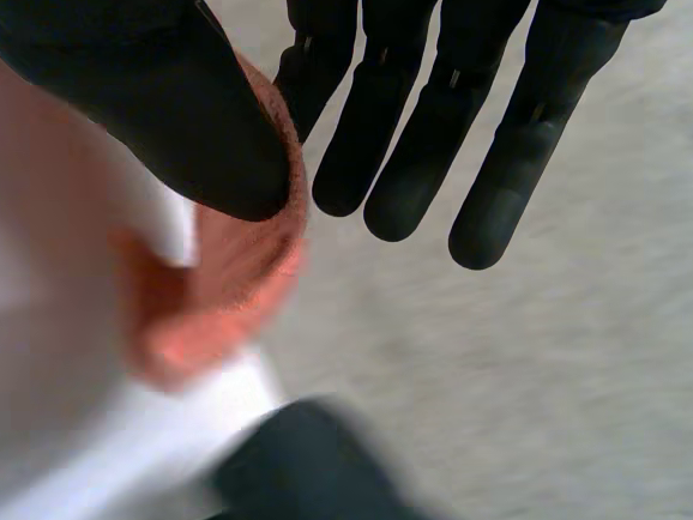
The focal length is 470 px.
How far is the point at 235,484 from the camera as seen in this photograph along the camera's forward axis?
0.573 ft

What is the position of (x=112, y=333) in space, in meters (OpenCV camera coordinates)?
(-0.174, 0.055, 0.345)

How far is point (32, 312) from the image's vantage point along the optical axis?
0.28 m

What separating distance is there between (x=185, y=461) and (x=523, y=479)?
389 millimetres

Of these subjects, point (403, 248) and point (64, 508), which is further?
point (403, 248)

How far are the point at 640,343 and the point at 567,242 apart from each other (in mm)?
136

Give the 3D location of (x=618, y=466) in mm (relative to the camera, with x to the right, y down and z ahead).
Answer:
(303, 231, 534)

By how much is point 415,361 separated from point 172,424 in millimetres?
294

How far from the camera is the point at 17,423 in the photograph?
0.24 meters

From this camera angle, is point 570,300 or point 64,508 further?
point 570,300

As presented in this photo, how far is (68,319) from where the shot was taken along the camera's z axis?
1.014ft

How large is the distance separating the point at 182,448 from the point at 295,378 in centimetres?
22.7

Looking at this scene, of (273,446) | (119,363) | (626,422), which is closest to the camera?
(273,446)

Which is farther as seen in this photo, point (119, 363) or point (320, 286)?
point (320, 286)

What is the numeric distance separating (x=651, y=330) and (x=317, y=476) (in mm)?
496

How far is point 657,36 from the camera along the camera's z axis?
0.52m

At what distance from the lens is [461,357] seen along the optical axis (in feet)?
1.83

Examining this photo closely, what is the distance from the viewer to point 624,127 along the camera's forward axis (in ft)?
1.74

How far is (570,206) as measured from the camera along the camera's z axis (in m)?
0.54

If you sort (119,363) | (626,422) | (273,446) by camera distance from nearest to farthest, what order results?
1. (273,446)
2. (119,363)
3. (626,422)

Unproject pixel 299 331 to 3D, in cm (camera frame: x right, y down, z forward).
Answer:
(-5.9, 8.8, 58.4)

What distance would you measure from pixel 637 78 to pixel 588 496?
0.47 metres

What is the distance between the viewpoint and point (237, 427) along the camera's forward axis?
470 millimetres
